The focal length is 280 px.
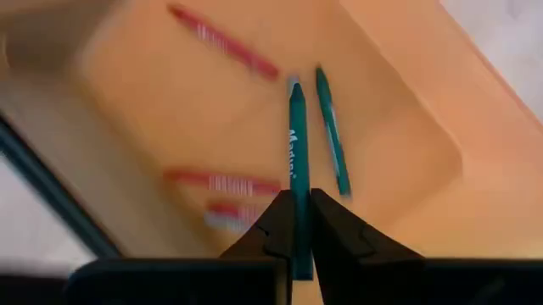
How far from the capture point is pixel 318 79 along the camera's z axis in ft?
0.586

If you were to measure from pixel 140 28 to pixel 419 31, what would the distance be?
0.620 feet

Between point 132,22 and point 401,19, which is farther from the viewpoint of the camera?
point 132,22

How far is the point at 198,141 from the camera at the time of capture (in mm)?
203

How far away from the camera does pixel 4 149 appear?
176mm

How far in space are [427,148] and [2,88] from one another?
0.276m

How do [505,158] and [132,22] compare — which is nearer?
[505,158]

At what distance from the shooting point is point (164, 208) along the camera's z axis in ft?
0.660

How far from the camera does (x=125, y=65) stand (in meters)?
0.203

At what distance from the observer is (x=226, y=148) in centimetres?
20.0

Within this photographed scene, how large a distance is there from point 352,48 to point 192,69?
11.0 cm

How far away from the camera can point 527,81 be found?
0.533ft

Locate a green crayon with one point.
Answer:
(295, 144)

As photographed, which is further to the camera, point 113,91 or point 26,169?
point 113,91

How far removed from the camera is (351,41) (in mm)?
175

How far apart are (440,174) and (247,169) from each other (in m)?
0.130

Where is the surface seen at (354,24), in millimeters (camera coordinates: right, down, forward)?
(52, -82, 173)

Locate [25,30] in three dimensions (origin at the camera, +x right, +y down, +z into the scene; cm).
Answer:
(-14.8, -7.4, 16.3)
